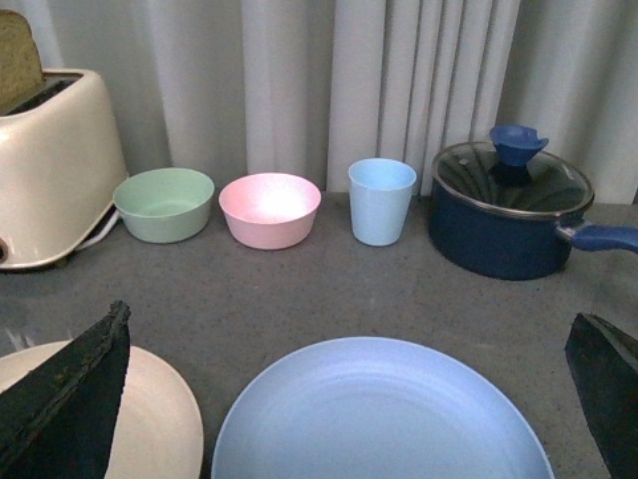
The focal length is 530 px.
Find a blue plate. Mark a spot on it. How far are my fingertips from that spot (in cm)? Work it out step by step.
Where the fingertips would meet: pixel (343, 328), depth ≈ 10.0 cm
Blue plate: pixel (381, 442), depth ≈ 37.7 cm
Ahead = object depth − fingertip depth = 37.7 − 10.0 = 27.7 cm
Right of the fingertips ≈ 4.9 cm
Down from the fingertips ≈ 14.5 cm
Distance = √(ahead² + right² + down²) = √(27.7² + 4.9² + 14.5²) = 31.6 cm
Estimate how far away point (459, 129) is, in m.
0.647
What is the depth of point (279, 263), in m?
0.564
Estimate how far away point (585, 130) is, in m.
0.671
